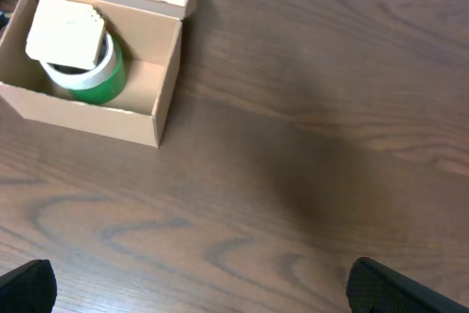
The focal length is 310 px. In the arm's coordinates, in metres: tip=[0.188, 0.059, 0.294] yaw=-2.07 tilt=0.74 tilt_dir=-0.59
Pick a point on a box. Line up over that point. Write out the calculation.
Box: at (128, 119)
Where the gripper would land: (179, 271)
Offset right in the image ≈ -0.064 m
Offset up in the image ≈ 0.161 m
Image right, in the arm's axes = (cos(yaw), sin(yaw)) = (cos(-2.07), sin(-2.07)) = (-0.479, -0.878)
Image up, in the arm's axes = (-sin(yaw), cos(yaw)) = (0.878, -0.479)
Move = offset right · image right + offset up · image up = -0.064 · (-0.479, -0.878) + 0.161 · (0.878, -0.479) = (0.172, -0.021) m
Goal = tip + move = (0.188, 0.059) + (0.172, -0.021) = (0.360, 0.038) m
Length of the move = √(0.172² + (-0.021)²) = 0.173 m
Lined up to begin with (within 0.02 m)? 0.173 ≥ 0.02, so no
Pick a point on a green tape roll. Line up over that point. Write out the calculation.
Green tape roll: at (96, 95)
Where the gripper would land: (179, 271)
Offset right in the image ≈ -0.117 m
Offset up in the image ≈ 0.217 m
Image right, in the arm's axes = (cos(yaw), sin(yaw)) = (cos(-2.07), sin(-2.07)) = (-0.479, -0.878)
Image up, in the arm's axes = (-sin(yaw), cos(yaw)) = (0.878, -0.479)
Move = offset right · image right + offset up · image up = -0.117 · (-0.479, -0.878) + 0.217 · (0.878, -0.479) = (0.247, -0.001) m
Goal = tip + move = (0.188, 0.059) + (0.247, -0.001) = (0.435, 0.058) m
Length of the move = √(0.247² + (-0.001)²) = 0.247 m
Lined up to begin with (within 0.02 m)? 0.247 ≥ 0.02, so no
